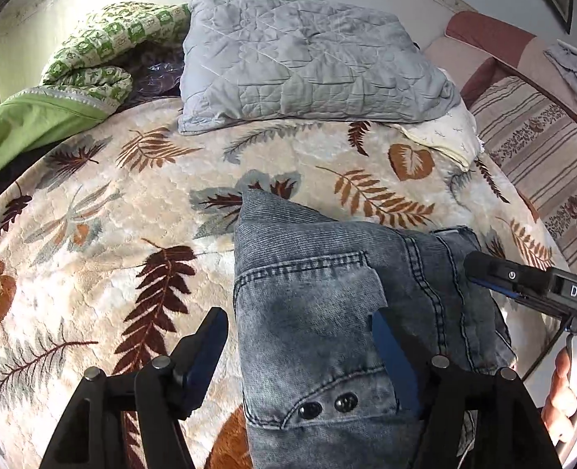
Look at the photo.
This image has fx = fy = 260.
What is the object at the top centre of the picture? It is a grey quilted pillow.
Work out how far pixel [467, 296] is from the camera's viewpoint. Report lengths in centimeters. 17.7cm.
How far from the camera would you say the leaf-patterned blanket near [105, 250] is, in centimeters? 22.2cm.
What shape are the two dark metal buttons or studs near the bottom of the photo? Round
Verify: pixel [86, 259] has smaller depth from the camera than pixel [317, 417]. No.
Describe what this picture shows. A piece of faded dark denim clothing lies on a cream bedspread printed with brown and grey leaves, with pillows and folded fabric behind it, black gripper jaws in front and part of a person's hand at the right edge.
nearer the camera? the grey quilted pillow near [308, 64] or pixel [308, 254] Pixel [308, 254].
